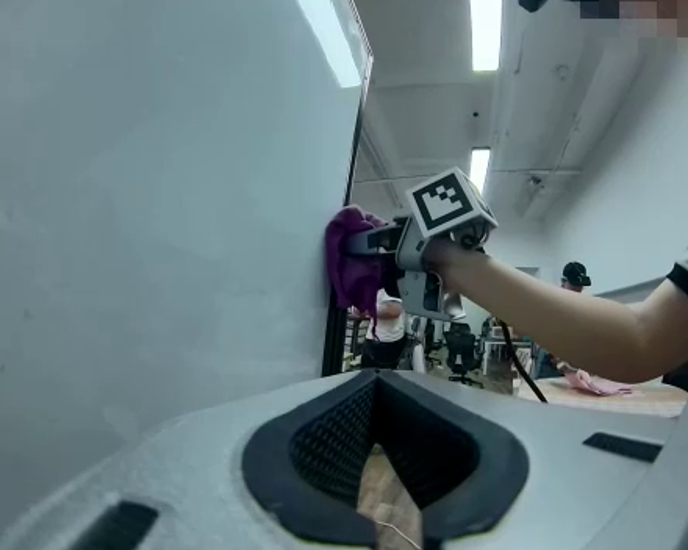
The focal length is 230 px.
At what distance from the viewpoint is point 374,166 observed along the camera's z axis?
3.270 meters

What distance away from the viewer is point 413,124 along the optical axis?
93.30 inches

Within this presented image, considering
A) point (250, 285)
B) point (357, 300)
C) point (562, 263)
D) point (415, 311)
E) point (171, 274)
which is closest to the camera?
point (171, 274)

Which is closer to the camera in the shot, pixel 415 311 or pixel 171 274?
pixel 171 274

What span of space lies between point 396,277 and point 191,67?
0.292m

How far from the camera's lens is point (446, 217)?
0.722 feet

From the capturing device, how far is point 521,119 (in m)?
1.762

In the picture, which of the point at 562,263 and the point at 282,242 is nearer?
the point at 282,242

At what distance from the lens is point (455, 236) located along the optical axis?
245 mm

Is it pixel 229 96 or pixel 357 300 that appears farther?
pixel 357 300

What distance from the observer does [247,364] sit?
0.196 meters

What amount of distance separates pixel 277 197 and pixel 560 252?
13.872ft

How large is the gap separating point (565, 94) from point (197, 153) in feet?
9.455

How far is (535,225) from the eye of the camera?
133.60 inches

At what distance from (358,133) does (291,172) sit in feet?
0.686

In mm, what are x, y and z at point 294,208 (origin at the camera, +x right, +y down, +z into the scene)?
(-53, -69, 241)

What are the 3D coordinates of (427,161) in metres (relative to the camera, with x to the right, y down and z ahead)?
(1.182, -1.635, 3.015)

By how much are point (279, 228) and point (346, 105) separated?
253 millimetres

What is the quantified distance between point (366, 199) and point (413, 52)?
9.830 feet

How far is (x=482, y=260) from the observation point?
229 millimetres

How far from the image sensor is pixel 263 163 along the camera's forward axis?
195 millimetres

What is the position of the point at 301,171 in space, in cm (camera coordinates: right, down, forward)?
(-4.9, -11.3, 24.4)

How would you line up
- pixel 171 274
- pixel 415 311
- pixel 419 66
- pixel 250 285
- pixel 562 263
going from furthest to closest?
1. pixel 562 263
2. pixel 419 66
3. pixel 415 311
4. pixel 250 285
5. pixel 171 274
